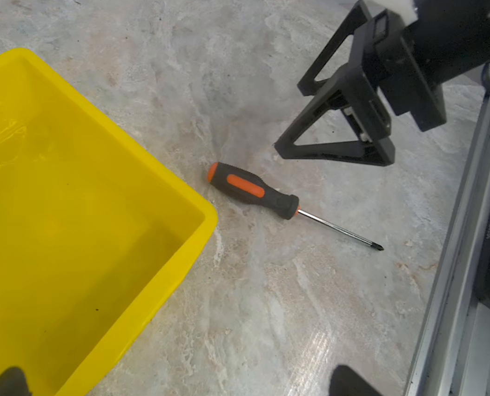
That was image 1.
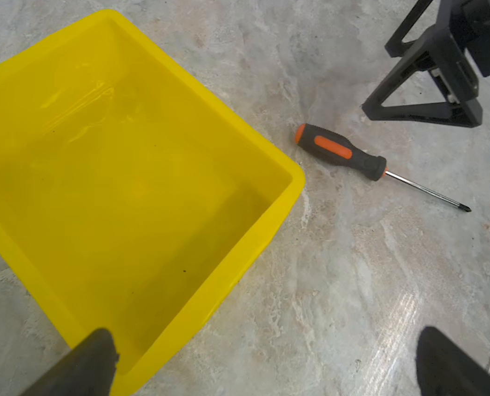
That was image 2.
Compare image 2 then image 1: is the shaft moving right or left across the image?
Left
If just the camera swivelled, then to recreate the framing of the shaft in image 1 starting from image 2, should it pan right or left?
Right
